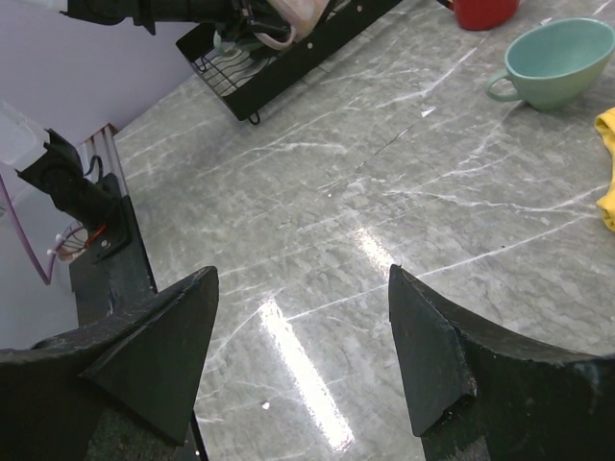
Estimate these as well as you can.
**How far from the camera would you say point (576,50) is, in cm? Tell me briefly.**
Relative to the camera, point (576,50) sits at a depth of 39.3 centimeters.

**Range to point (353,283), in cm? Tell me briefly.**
The distance from the camera to point (353,283) is 39.2 centimeters.

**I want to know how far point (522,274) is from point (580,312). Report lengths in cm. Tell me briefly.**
The distance of point (522,274) from point (580,312) is about 5.2 centimeters.

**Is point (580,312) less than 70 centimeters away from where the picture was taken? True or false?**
True.

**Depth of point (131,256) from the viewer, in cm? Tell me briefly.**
Point (131,256) lies at roughly 55.0 centimeters from the camera.

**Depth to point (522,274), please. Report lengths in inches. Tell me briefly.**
The depth of point (522,274) is 13.1 inches.

